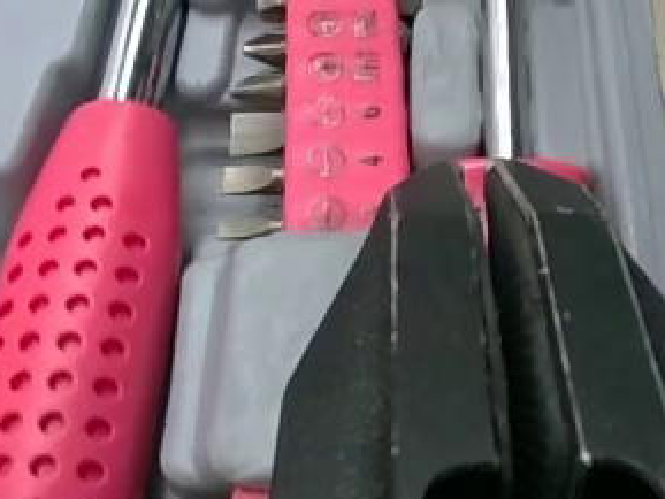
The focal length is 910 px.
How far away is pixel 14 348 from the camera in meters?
0.104

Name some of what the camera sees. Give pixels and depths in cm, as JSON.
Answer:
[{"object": "pink-handled hammer", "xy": [60, 378], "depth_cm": 10.3}, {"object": "bit strip", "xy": [332, 79], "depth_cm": 12.1}]

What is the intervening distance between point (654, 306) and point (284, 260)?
4.8 cm

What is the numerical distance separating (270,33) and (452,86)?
1.21 inches

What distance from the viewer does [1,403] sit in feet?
0.334

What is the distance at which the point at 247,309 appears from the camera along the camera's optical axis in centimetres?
10.1

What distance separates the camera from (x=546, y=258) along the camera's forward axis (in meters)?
0.070

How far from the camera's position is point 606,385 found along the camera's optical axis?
0.196ft

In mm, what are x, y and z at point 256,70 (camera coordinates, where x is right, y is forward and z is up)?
(-11, 133, 26)

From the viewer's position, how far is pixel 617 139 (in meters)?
0.117

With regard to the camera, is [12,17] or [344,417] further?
[12,17]

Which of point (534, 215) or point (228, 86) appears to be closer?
point (534, 215)

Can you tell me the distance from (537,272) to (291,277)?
0.129 feet

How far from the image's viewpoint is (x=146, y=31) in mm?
133

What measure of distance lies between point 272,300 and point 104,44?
0.183 ft

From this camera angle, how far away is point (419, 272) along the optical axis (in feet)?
0.234

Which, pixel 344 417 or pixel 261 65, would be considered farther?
pixel 261 65

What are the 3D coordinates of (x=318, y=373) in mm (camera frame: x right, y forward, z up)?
(-1, 66, -9)
